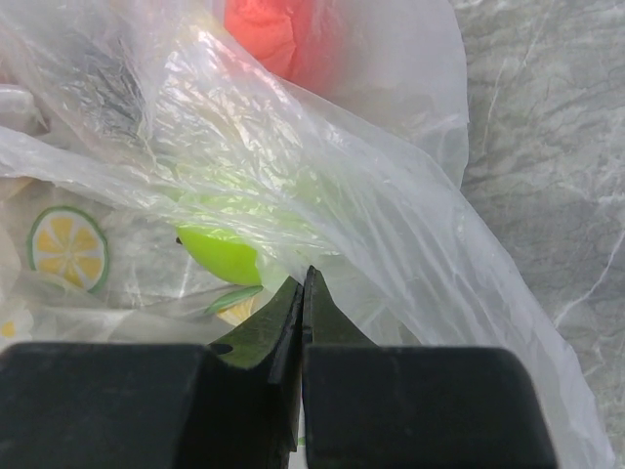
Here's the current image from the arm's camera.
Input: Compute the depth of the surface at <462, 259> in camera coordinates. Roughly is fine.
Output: 20 centimetres
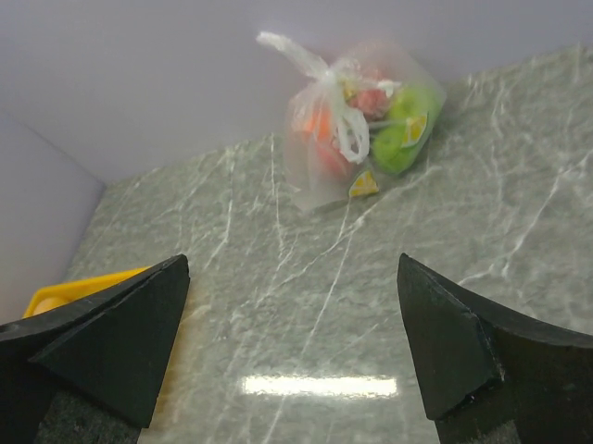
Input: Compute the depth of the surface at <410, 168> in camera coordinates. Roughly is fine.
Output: 59 centimetres
